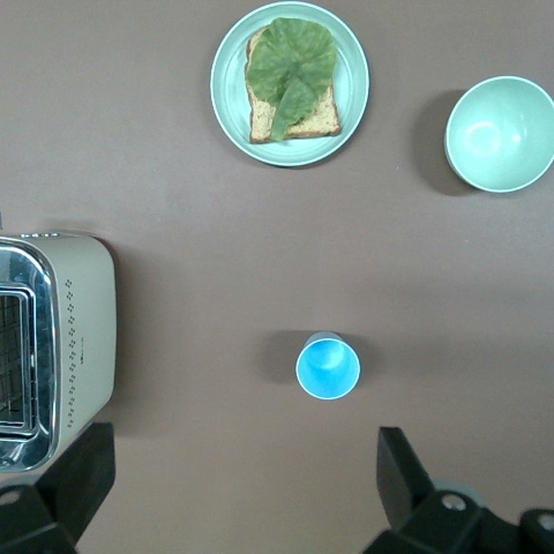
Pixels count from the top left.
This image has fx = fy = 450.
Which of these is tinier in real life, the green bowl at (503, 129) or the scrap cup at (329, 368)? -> The scrap cup
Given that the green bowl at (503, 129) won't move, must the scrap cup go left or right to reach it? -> Right
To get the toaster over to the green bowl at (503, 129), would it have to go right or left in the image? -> Right
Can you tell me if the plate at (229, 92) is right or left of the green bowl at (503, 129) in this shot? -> Left
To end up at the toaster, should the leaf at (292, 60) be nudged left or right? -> Left
